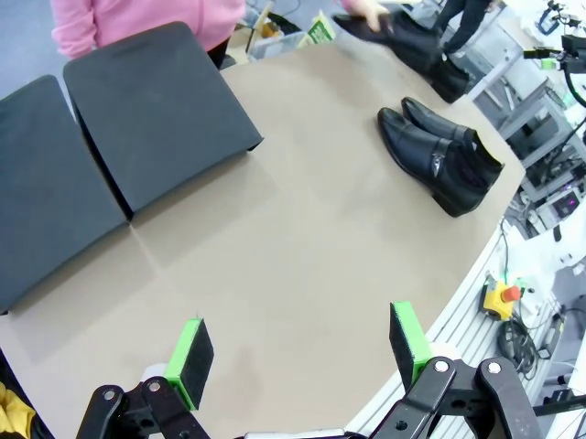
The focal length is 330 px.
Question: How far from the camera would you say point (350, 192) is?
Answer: 22.2 in.

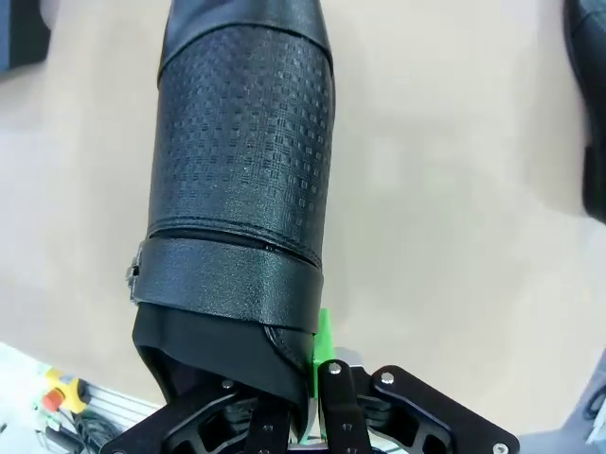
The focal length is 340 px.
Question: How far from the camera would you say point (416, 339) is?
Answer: 12.3 in.

